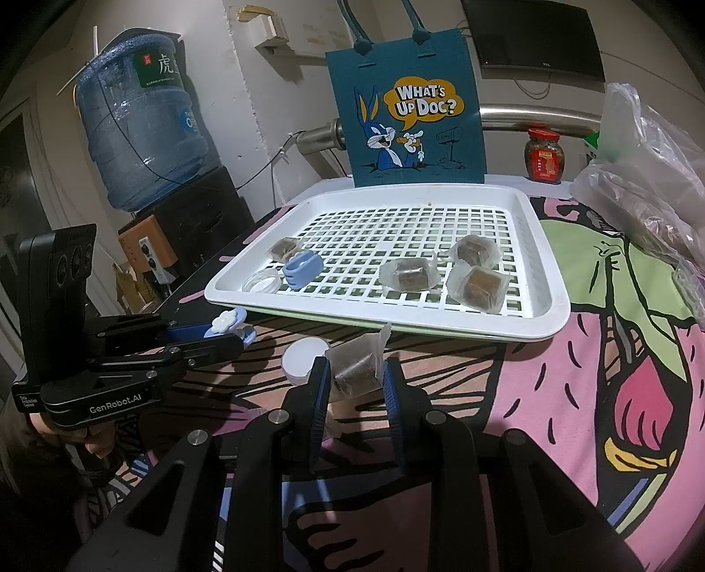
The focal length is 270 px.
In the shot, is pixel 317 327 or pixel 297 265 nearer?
pixel 317 327

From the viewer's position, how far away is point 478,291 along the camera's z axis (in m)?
0.172

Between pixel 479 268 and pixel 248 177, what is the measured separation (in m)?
0.576

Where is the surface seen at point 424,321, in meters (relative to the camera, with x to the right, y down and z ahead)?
(0.040, 0.015, 0.149)

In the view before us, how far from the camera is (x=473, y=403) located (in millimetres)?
138

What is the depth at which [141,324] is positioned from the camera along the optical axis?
159 mm

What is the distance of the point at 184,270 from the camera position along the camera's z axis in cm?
44.8

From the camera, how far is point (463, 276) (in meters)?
0.183

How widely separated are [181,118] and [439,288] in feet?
1.847

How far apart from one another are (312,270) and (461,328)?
0.156 m

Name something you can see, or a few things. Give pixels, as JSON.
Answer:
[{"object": "clear-wrapped brown cube", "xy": [356, 369]}]

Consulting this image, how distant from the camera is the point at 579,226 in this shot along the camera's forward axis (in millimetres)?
244

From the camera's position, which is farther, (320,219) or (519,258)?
(320,219)

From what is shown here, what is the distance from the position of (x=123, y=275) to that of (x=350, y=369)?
3.994 ft

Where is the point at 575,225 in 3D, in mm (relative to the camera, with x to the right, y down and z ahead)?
(281, -89, 249)

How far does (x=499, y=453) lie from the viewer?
0.203 ft

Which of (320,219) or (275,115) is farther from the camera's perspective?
(275,115)

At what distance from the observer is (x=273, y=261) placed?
31.0cm
